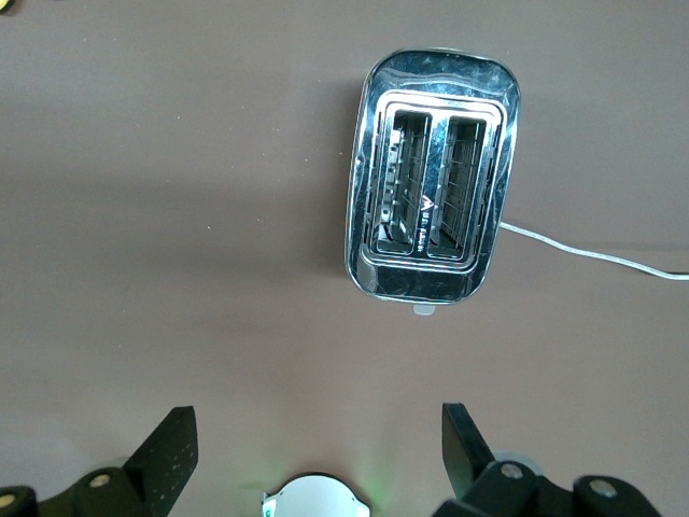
Input: Distance between the spot at (636, 415) and the spot at (107, 203) please
Give it in inches. No need to be exact. Tell me briefly.
Output: My estimate is 35 in.
Input: Which lies at the greater depth: the spot at (636, 415) or the spot at (665, 173)? Tell me briefly.
Output: The spot at (636, 415) lies farther out.
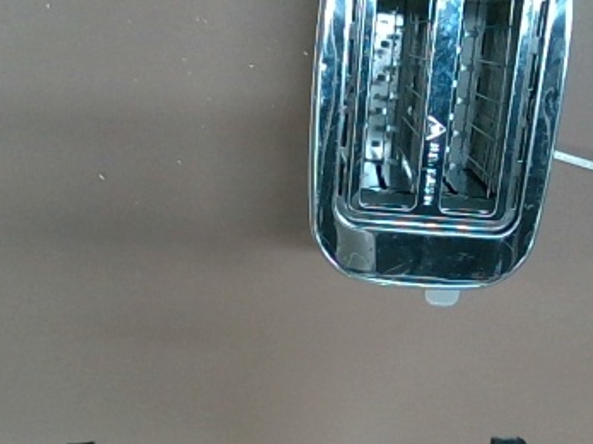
Input: Distance between the spot at (243, 354) and the spot at (354, 5) please
Give it in inches. No need to be exact. Tell me briefly.
Output: My estimate is 15 in.
Input: Which lies at the greater depth: the spot at (412, 74) or the spot at (520, 287)? Tell me briefly.
Output: The spot at (520, 287) lies farther out.
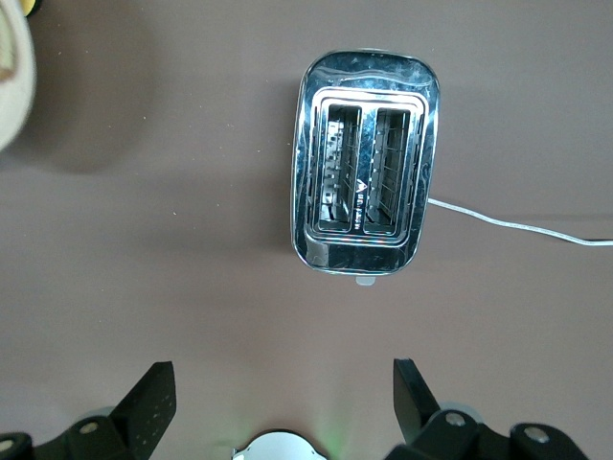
Input: Distance between the spot at (393, 133) and the spot at (275, 218) please
Give it in inches. No need to be exact. Tell me briefly.
Output: My estimate is 9 in.
Input: Which lies at the greater depth: the spot at (63, 427) or the spot at (275, 218)? Tell me briefly.
Output: The spot at (63, 427) lies farther out.
